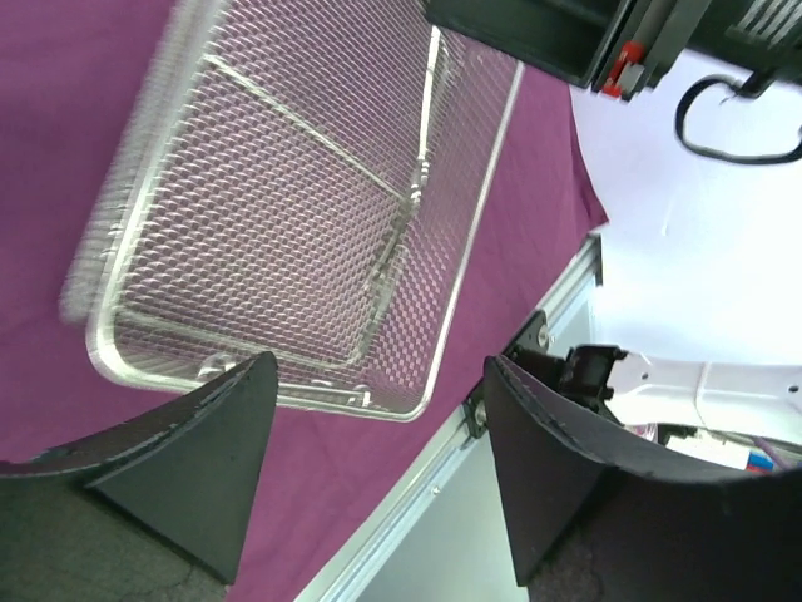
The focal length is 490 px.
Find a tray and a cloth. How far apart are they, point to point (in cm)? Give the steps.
Tray: pixel (291, 203), depth: about 34.0 cm
Cloth: pixel (73, 55), depth: about 23.3 cm
Gap across the image: about 9.6 cm
Depth gap = 34.0 - 23.3 = 10.7 cm
Straight-line distance = sqrt(gap across the image^2 + depth gap^2) = sqrt(9.6^2 + 10.7^2) = 14.4 cm
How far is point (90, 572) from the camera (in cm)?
6.4
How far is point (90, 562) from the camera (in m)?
0.063
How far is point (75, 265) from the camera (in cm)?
24.7
